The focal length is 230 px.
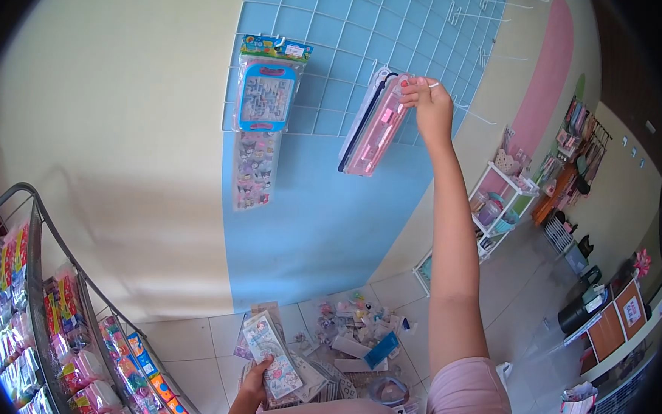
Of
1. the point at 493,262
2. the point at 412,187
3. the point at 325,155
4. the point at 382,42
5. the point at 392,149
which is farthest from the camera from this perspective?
the point at 493,262

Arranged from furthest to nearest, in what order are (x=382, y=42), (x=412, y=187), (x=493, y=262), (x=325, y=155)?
(x=493, y=262) → (x=412, y=187) → (x=325, y=155) → (x=382, y=42)

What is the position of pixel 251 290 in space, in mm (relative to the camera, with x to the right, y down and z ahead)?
(-283, 296, 756)

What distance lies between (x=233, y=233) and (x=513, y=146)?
121.8 centimetres

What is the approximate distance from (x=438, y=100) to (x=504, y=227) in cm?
91.2

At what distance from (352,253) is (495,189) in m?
1.077

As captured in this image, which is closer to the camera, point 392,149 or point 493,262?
point 392,149

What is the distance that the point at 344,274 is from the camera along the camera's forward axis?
0.943 metres

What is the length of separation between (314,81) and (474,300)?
44.5 cm

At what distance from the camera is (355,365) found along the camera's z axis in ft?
2.433

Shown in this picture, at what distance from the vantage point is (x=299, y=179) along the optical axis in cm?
52.2

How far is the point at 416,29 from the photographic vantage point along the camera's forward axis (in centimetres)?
36.0

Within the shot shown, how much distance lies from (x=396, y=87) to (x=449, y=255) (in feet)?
0.935

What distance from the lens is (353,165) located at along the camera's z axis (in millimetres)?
433

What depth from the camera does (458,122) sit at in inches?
23.75

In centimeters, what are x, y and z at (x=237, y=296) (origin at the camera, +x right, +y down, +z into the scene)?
(-33.4, 31.7, 74.3)

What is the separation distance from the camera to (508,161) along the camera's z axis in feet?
2.424

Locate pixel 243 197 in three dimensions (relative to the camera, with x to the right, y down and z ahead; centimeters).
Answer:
(-14.7, -1.7, 37.5)

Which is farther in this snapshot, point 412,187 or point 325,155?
point 412,187

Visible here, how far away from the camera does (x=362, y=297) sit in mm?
1029

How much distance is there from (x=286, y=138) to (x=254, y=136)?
4.86 inches

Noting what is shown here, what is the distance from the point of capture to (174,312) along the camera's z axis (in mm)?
660

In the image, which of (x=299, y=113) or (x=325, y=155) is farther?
(x=325, y=155)
